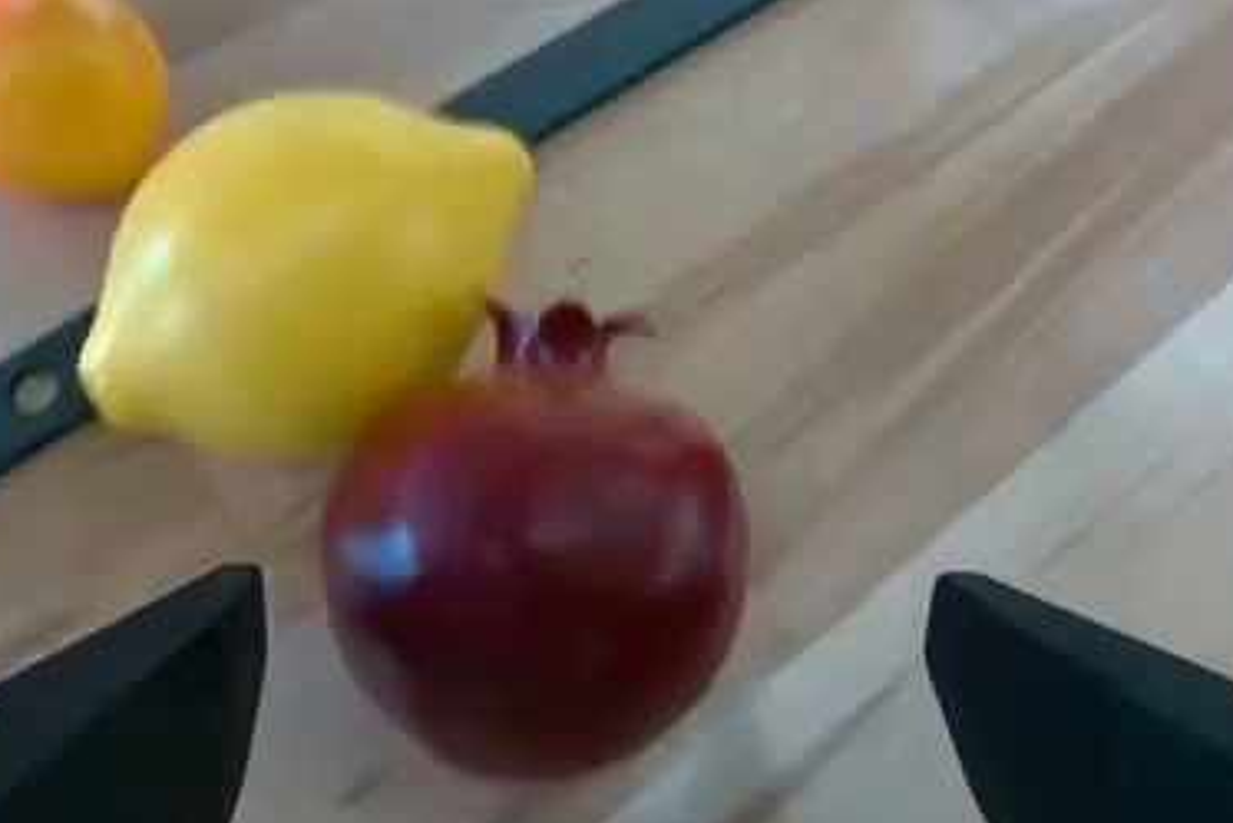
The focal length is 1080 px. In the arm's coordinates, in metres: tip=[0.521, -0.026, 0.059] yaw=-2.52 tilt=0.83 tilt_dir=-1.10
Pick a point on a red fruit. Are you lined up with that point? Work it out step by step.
Red fruit: at (537, 563)
Spot straight below the gripper: (593, 625)
Offset right in the image ~ -0.006 m
Offset up in the image ~ 0.005 m
Image right, in the arm's axes = (cos(yaw), sin(yaw)) = (cos(-2.52), sin(-2.52)) = (-0.813, -0.582)
Image up, in the arm's axes = (-sin(yaw), cos(yaw)) = (0.582, -0.813)
Move = offset right * image right + offset up * image up = -0.006 * (-0.813, -0.582) + 0.005 * (0.582, -0.813) = (0.008, -0.001) m
Goal = tip + move = (0.521, -0.026) + (0.008, -0.001) = (0.529, -0.027) m
Distance to move = sqrt(0.008**2 + (-0.001)**2) = 0.008 m
Lined up (within 0.02 m)? 0.008 < 0.02, so yes
